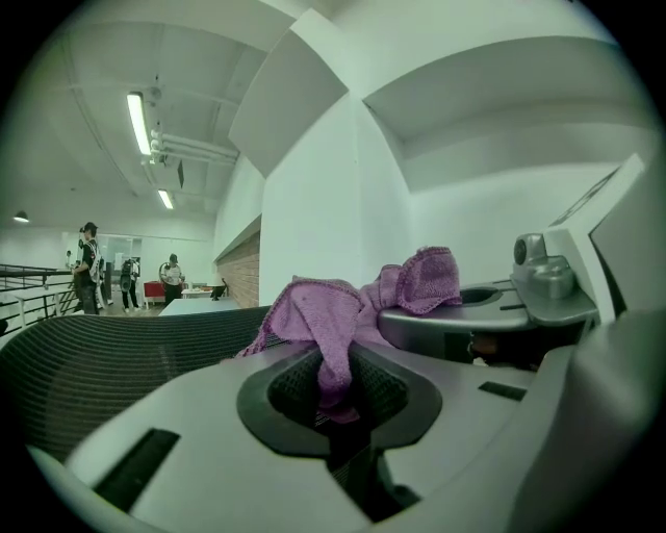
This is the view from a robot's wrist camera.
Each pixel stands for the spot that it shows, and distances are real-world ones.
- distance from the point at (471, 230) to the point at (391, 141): 10 inches
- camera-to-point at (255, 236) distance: 46 inches
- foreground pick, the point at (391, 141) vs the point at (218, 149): The point at (391, 141)
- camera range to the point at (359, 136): 8 inches
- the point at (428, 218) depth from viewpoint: 12 inches
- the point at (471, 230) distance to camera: 9 inches
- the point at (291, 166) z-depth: 14 inches
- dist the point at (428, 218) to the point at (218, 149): 107 inches
